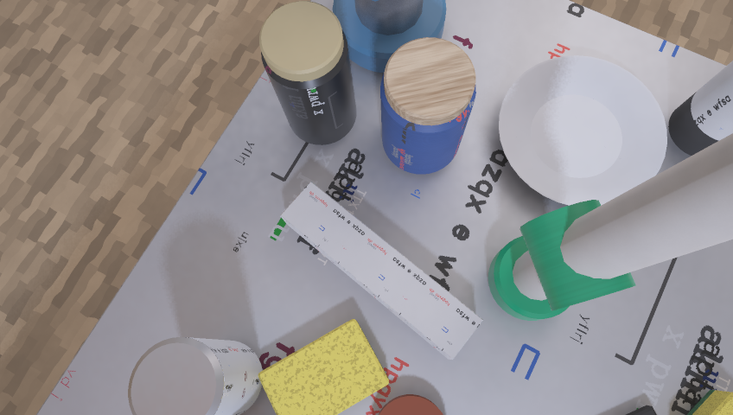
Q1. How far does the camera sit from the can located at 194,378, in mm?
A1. 352 mm.

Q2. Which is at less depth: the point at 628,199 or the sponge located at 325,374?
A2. The point at 628,199.

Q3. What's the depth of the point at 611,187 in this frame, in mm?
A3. 487 mm.

